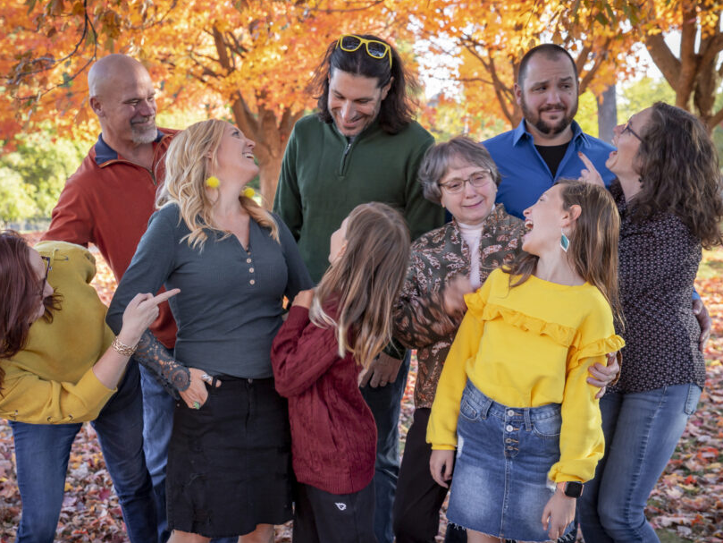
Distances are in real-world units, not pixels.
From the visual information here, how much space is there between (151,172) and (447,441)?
2212mm

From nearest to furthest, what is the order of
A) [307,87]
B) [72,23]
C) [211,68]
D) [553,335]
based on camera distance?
[553,335] → [307,87] → [72,23] → [211,68]

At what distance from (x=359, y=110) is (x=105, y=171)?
146 cm

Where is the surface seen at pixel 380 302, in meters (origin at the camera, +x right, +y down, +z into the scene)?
(0.07, 0.12, 2.79)

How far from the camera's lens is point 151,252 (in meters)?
2.77

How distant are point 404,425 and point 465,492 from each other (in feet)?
14.1

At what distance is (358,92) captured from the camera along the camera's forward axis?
11.3 ft

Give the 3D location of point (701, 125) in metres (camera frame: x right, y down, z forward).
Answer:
(1.45, -0.62, 3.14)

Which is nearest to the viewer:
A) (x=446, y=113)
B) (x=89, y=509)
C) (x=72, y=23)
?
(x=89, y=509)

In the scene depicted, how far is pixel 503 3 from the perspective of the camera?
10456 millimetres

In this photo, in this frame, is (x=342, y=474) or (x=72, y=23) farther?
(x=72, y=23)

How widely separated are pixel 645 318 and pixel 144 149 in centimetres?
277

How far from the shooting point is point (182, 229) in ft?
9.39

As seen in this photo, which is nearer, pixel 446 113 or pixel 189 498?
pixel 189 498

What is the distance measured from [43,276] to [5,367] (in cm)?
40

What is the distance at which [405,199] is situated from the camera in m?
3.63

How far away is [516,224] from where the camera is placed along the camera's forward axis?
3.14 m

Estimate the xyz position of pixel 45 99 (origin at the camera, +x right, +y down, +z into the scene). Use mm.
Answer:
(-5094, -2764, 11331)

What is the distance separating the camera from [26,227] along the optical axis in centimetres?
5312

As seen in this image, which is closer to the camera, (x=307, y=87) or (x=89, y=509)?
(x=307, y=87)

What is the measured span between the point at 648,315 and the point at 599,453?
0.69 meters

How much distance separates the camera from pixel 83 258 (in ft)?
11.1

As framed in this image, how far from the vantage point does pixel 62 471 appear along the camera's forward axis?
3156 mm
